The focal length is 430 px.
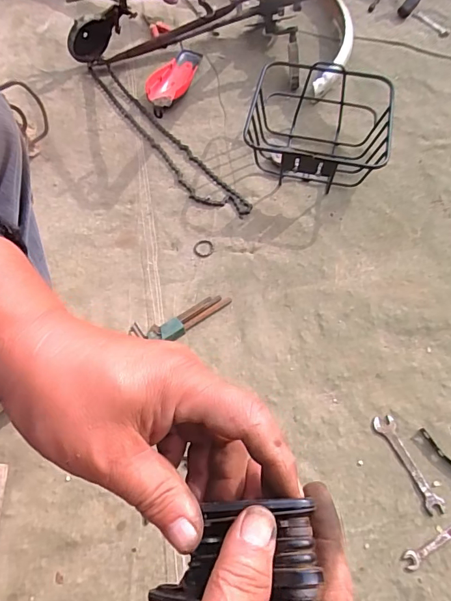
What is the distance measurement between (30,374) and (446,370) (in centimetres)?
68.5

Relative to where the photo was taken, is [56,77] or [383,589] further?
[56,77]

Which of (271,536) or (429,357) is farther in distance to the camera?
(429,357)

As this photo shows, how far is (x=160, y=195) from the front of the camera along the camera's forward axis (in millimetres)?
858

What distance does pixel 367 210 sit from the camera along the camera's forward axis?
2.714 ft

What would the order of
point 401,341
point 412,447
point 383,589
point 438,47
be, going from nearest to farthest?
point 383,589
point 412,447
point 401,341
point 438,47

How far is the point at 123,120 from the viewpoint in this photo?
94.3cm

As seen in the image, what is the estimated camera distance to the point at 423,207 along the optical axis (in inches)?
32.51

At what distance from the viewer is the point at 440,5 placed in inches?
39.95

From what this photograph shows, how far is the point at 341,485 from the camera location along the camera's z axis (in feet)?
2.076

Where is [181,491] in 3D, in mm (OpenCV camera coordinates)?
(-21, 90, 203)

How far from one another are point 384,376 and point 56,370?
61.9 cm

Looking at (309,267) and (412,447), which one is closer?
(412,447)

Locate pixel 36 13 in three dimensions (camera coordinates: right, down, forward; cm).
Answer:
(-49.1, -74.4, 111.6)

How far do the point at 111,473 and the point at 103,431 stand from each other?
20 mm

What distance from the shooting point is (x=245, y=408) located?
0.200m

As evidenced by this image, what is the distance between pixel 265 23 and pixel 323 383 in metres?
0.811

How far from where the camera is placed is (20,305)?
20.6 centimetres

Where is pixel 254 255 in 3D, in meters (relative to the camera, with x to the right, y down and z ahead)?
(0.054, -0.084, 0.792)

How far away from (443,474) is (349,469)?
0.137 m

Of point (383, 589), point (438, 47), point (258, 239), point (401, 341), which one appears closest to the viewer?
point (383, 589)

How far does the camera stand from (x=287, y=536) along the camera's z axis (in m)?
0.191

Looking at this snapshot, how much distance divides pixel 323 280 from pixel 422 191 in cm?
28.4
